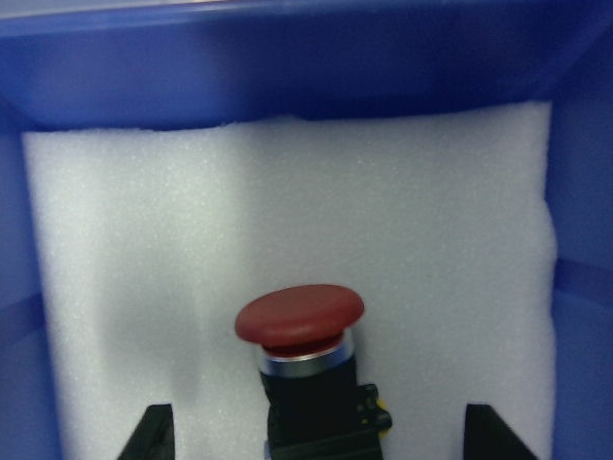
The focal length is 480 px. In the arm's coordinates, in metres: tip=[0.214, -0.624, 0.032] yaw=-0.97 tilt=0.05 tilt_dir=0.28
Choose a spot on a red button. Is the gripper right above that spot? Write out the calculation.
Red button: at (296, 317)
Spot straight below the gripper: (323, 413)
Gap right in the picture ≈ -0.008 m
Gap up in the picture ≈ 0.038 m
Picture right, in the arm's axes = (cos(yaw), sin(yaw)) = (cos(-0.97), sin(-0.97)) = (0.565, -0.825)
Picture up, in the arm's axes = (-sin(yaw), cos(yaw)) = (0.825, 0.565)
Move = gap right * picture right + gap up * picture up = -0.008 * (0.565, -0.825) + 0.038 * (0.825, 0.565) = (0.027, 0.028) m
Target = tip + move = (0.214, -0.624) + (0.027, 0.028) = (0.241, -0.596) m
Distance to move = sqrt(0.027^2 + 0.028^2) = 0.039 m
Lined up (within 0.02 m)? 0.039 >= 0.02, so no
